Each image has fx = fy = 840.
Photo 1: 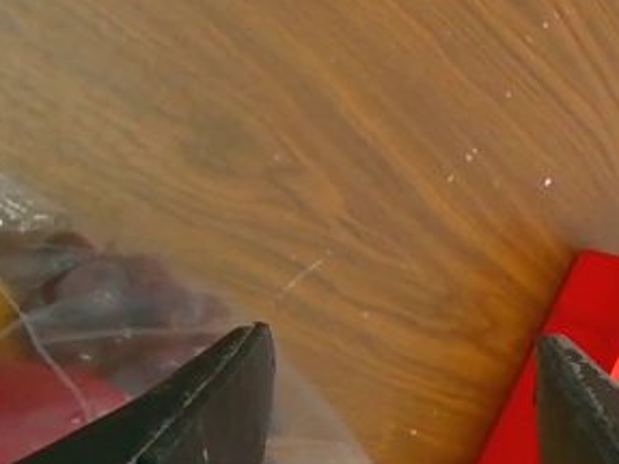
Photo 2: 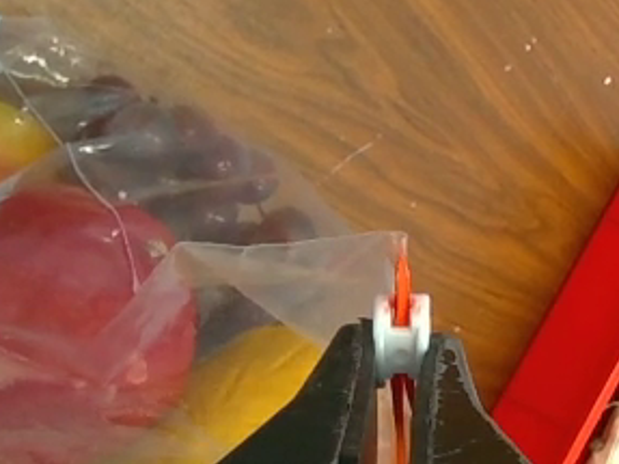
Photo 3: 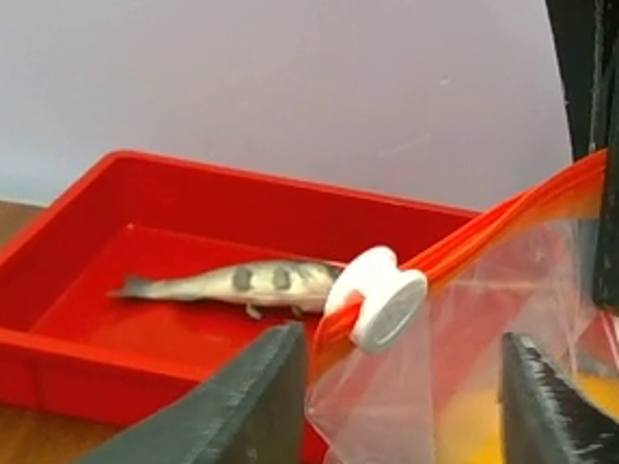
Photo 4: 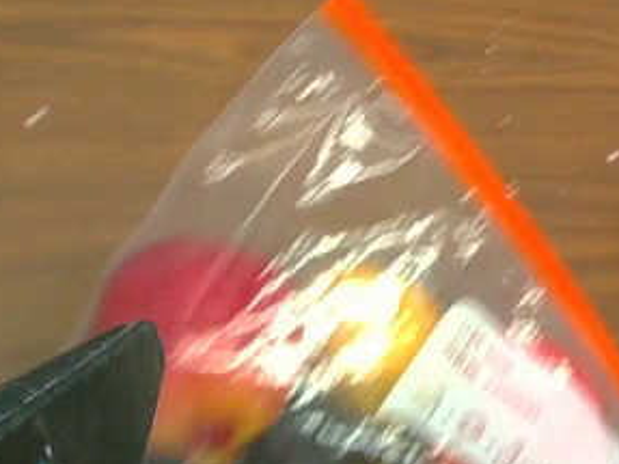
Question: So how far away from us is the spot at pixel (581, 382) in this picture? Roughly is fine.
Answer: About 32 centimeters.

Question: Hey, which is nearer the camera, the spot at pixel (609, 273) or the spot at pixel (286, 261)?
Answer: The spot at pixel (286, 261).

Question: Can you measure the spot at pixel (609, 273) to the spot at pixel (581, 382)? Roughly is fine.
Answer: About 21 centimeters.

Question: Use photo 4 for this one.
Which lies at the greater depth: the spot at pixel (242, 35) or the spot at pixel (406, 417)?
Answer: The spot at pixel (242, 35).

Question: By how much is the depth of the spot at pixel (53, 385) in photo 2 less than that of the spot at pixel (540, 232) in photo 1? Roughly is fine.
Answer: 37 centimeters.

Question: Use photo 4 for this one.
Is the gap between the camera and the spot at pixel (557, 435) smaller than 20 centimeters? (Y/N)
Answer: N.

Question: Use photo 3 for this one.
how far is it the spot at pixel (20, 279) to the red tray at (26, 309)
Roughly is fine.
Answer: About 3 centimeters.

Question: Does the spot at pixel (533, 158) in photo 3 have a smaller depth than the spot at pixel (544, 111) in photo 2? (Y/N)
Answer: N.

